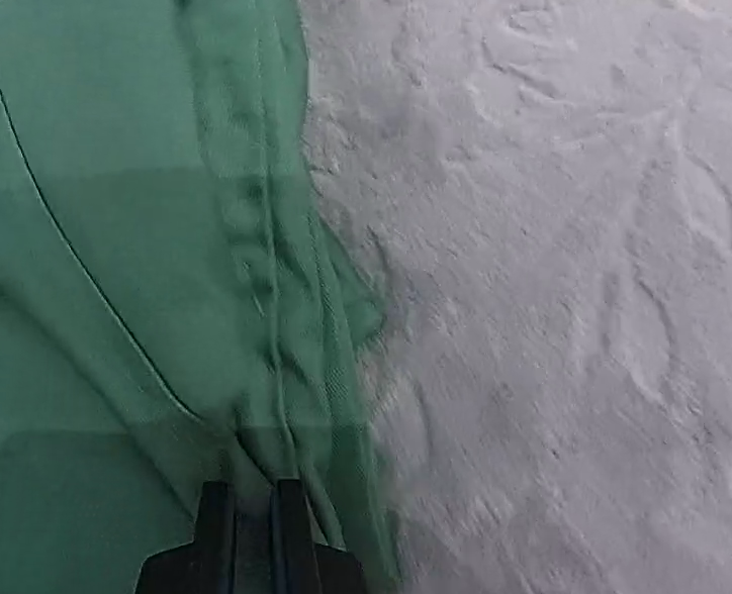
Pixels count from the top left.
<question>What's the range from the camera to the point at x=235, y=134 (metres)?</question>
<answer>0.120 m</answer>
<question>The point at x=235, y=134 from the point at x=60, y=279, distance (metres)?</question>
<answer>0.046 m</answer>
<question>What's the distance to the point at x=60, y=279 from the camera position (metres)?</question>
<answer>0.114 m</answer>
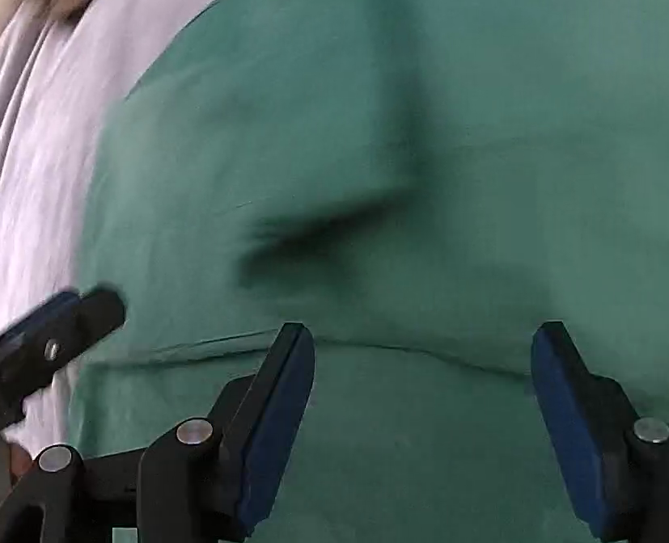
<question>What's the range from the camera to the point at x=48, y=57 (metres)?</question>
<answer>0.647 m</answer>
<question>The point at x=82, y=58 from the point at x=594, y=260, distance (metres)?</question>
<answer>0.614 m</answer>
<question>What's the distance to the point at x=637, y=288 from the camera position (metres)?</question>
<answer>0.116 m</answer>
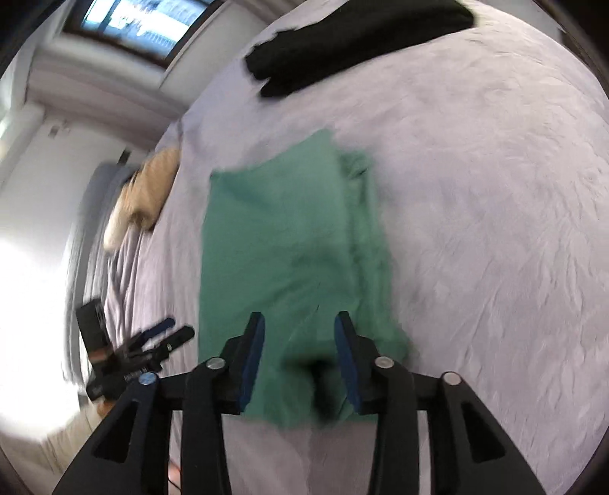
<question>What's the range from the camera to the point at x=142, y=294 (metres)?</question>
<answer>0.672 m</answer>
<question>The point at x=341, y=432 from the point at x=122, y=232, distance (metres)?</question>
<answer>1.178 m</answer>
<question>What's the distance to the point at x=172, y=186 from the camera position (metres)?</question>
<answer>0.686 m</answer>
